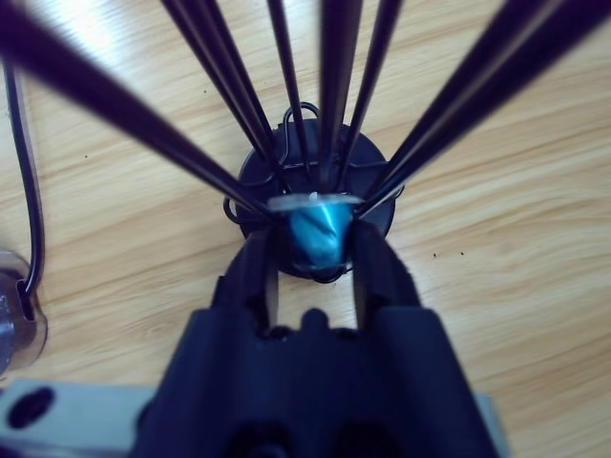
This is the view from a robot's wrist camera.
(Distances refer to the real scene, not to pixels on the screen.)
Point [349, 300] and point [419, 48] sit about 19.1 centimeters from each other.
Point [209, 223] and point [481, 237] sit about 19.5 centimeters from each other.
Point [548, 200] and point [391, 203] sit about 11.4 centimeters from each other.
